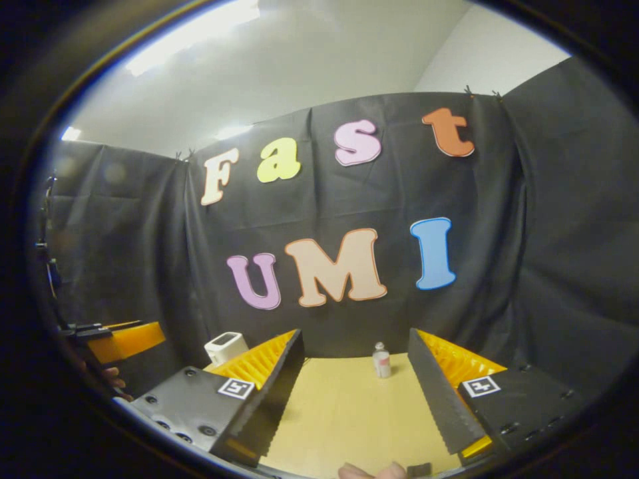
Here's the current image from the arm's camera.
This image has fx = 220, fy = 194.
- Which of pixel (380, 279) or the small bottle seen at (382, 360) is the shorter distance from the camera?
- the small bottle seen at (382, 360)
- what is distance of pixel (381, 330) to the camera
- around 31.5 inches
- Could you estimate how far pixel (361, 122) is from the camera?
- around 31.7 inches
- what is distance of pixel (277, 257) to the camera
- around 36.1 inches
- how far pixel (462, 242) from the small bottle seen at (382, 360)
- around 23.4 inches
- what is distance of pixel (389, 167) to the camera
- around 30.2 inches
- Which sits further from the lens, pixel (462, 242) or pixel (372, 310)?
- pixel (372, 310)
